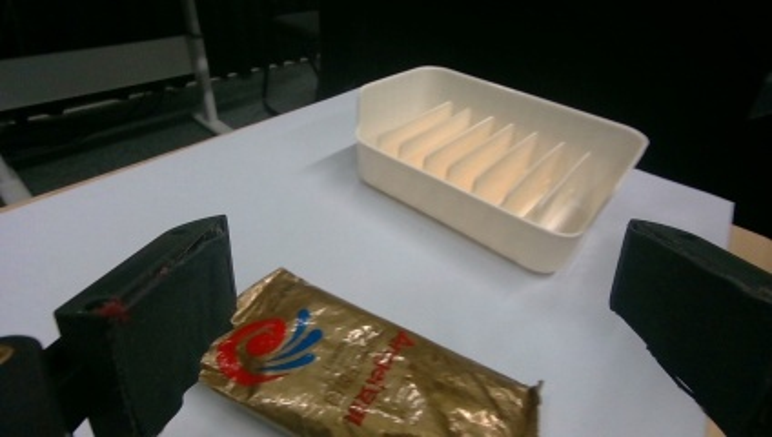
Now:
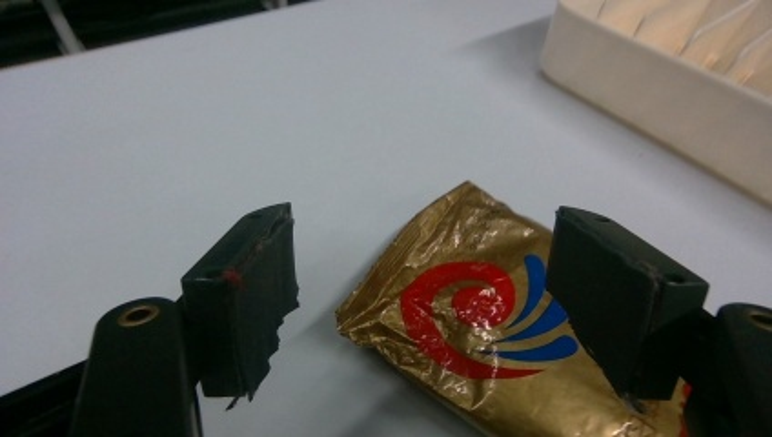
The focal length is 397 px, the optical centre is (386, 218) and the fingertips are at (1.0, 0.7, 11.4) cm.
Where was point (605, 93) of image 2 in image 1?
[397, 192]
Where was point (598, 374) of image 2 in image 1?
[322, 371]
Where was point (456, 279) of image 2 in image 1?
[255, 330]
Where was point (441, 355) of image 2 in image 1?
[235, 375]
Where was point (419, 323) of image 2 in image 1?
[226, 358]
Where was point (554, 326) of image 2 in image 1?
[303, 349]
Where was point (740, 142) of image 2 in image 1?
[468, 217]
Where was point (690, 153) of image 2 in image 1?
[452, 225]
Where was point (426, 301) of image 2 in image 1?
[234, 345]
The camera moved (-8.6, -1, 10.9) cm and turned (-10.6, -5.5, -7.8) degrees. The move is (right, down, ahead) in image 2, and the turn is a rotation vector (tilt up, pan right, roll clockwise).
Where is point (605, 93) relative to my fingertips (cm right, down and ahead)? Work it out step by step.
Same point in image 1: (397, 192)
Lens distortion: small
Without the rotation = (397, 192) rotated by (10.6, 5.5, 7.8) degrees = (445, 121)
Parallax in x = 445 - 605 = -160 px
Pixels from centre = 445 - 386 = 59 px
Depth = (focal length * move right - pixels from centre * move ahead) / parallax = (397 * (-8.6) - 59 * 10.9) / (-160) = (-3414.2 - 643.1) / (-160) = -4057.3 / (-160) = 25.4 cm
Right of the camera ≈ 14.2 cm
Down from the camera ≈ -8.1 cm
From the fingertips = (right, down, depth) - fingertips = (14.2, -8.1, 25.4) - (1.0, 0.7, 11.4) = (13.2, -8.8, 14.0) cm
Between the fingers? no
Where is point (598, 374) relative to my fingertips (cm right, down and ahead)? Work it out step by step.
Same point in image 1: (322, 371)
Lens distortion: small
Without the rotation = (322, 371) rotated by (10.6, 5.5, 7.8) degrees = (349, 283)
Parallax in x = 349 - 598 = -249 px
Pixels from centre = 349 - 386 = -37 px
Depth = (focal length * move right - pixels from centre * move ahead) / parallax = (397 * (-8.6) - (-37) * 10.9) / (-249) = (-3414.2 - (-403.3)) / (-249) = -3010.9 / (-249) = 12.1 cm
Right of the camera = (x - centre x) * depth / focal length = (598 - 386) * 12.1 / 397 = 6.5 cm
Down from the camera = (y - centre y) * depth / focal length = (374 - 218) * 12.1 / 397 = 4.8 cm
From the fingertips = (right, down, depth) - fingertips = (6.5, 4.8, 12.1) - (1.0, 0.7, 11.4) = (5.5, 4.1, 0.7) cm
Between the fingers? no
